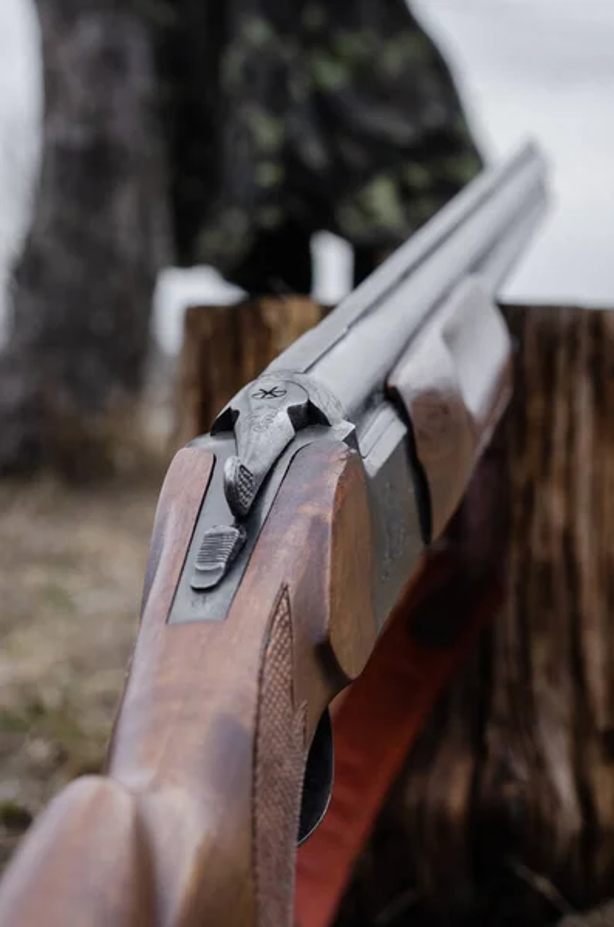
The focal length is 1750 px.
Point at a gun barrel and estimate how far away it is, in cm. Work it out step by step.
Pixel: (422, 281)
Edge pixels: (317, 377), (543, 167)
Size in the image = sqrt((543 - 317)**2 + (377 - 167)**2) = 309 px
Real size ~ 12.0 cm
Distance from the camera = focal length * real size / size in the image = 1750 * 12.0 / 309 = 68.0 cm
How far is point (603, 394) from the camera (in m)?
0.842
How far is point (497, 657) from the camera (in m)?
0.852
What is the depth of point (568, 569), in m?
0.849
